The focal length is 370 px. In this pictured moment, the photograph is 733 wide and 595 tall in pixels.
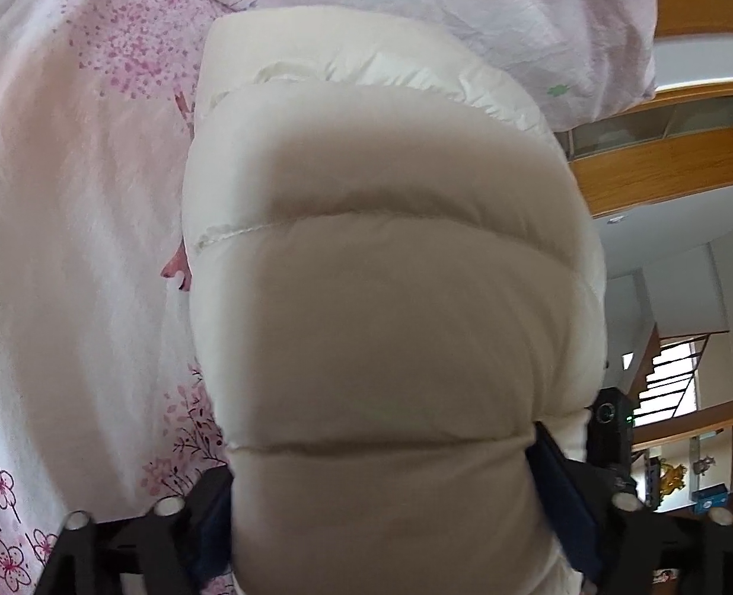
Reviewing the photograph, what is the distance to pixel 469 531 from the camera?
2.84 inches

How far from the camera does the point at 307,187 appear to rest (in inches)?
3.35

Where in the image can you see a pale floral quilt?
[550, 19]

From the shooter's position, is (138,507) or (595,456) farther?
(595,456)

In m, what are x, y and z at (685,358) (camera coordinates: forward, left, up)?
(3.011, -3.708, -0.619)

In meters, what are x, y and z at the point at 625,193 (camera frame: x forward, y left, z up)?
(1.251, -1.108, 0.489)

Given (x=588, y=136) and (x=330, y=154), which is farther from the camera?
(x=588, y=136)

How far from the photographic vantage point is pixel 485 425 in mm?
82

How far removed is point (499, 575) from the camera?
0.071 meters

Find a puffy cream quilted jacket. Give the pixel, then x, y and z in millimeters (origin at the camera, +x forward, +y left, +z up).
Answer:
(390,315), at (80, -5, -4)

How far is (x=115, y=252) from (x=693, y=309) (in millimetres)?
4804

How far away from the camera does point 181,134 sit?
0.448 feet

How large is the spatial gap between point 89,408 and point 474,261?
116 millimetres

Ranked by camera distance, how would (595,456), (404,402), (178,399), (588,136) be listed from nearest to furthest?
(404,402) < (178,399) < (595,456) < (588,136)

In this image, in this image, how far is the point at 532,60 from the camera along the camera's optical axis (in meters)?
0.230

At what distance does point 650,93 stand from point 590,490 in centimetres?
48.3

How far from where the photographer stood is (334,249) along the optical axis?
0.082 meters

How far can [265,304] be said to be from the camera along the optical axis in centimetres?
8.0
